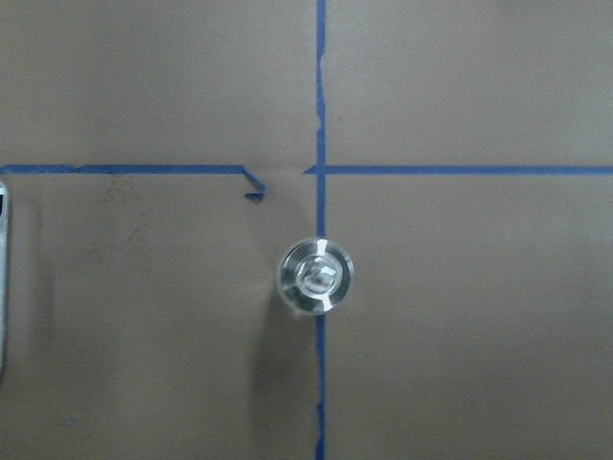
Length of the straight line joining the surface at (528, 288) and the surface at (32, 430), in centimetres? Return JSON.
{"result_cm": 55.3}

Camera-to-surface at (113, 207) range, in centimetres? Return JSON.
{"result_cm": 47.3}

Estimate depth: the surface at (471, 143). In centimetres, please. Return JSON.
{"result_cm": 51.2}

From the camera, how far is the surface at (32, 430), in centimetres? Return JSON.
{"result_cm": 44.9}

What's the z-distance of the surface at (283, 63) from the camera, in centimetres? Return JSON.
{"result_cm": 50.0}

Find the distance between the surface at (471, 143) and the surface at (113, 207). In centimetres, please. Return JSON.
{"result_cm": 40.6}

